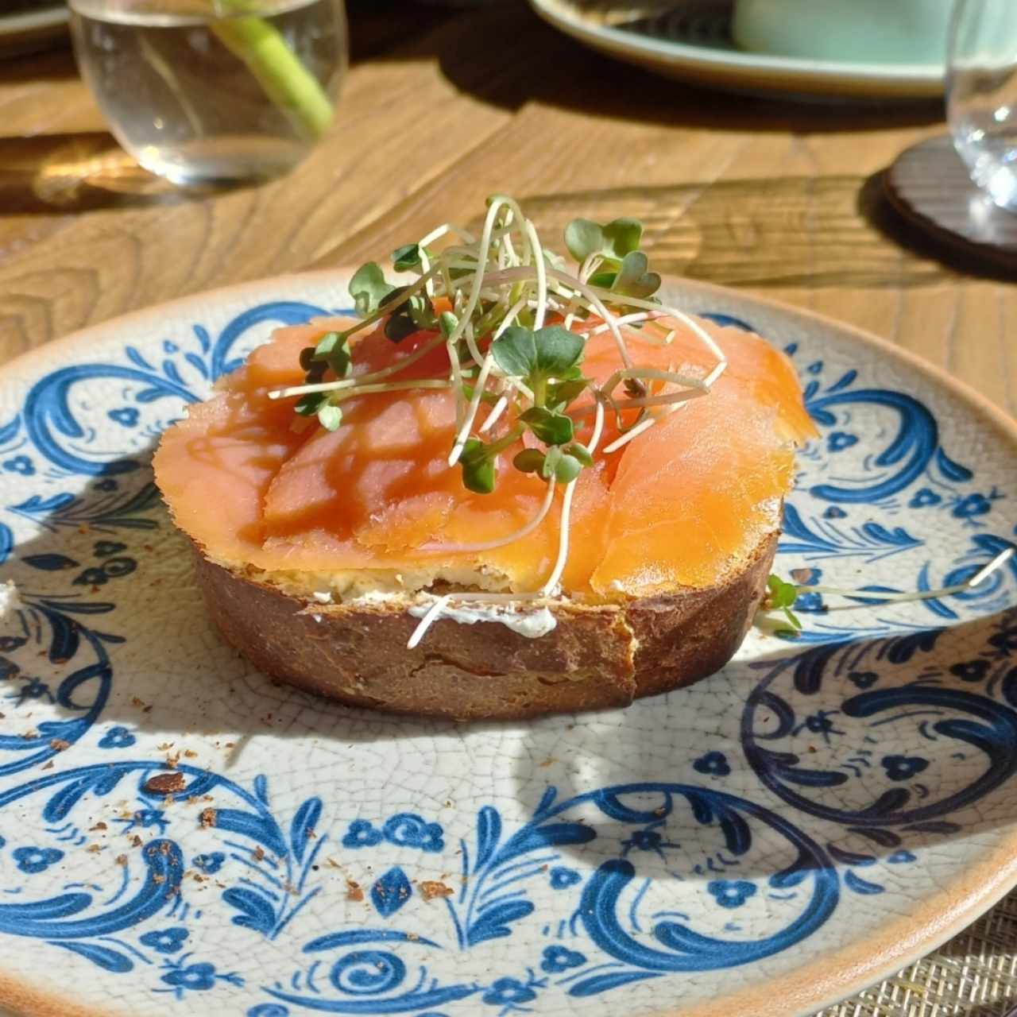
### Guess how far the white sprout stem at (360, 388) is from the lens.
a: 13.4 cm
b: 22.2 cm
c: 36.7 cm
c: 36.7 cm

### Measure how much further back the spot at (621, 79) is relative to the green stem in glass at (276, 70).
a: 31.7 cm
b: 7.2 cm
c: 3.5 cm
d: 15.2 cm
d: 15.2 cm

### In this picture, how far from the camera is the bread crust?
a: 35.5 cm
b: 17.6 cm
a: 35.5 cm

